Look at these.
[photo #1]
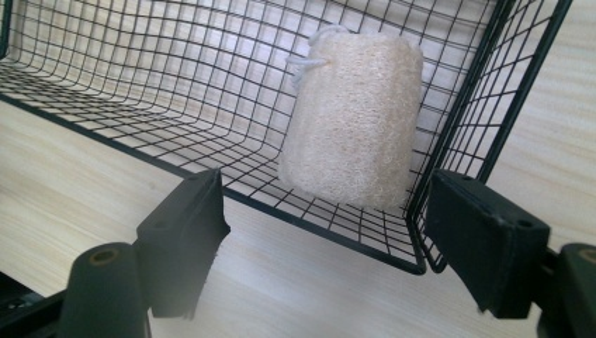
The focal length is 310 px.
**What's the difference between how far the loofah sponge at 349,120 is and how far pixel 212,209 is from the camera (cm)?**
4.6 centimetres

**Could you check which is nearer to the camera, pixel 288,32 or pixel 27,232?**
pixel 288,32

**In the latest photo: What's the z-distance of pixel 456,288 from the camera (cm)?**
19.1 centimetres

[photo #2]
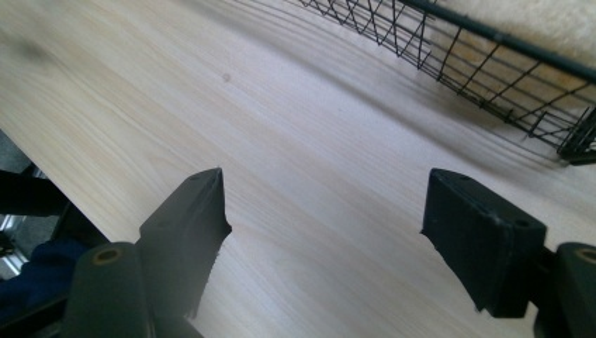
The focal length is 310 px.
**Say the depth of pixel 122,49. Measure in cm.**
24.1 centimetres

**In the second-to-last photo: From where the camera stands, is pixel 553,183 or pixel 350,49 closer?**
pixel 350,49

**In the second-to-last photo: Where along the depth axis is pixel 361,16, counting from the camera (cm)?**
18.8 centimetres

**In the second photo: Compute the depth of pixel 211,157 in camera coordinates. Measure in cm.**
20.7 centimetres

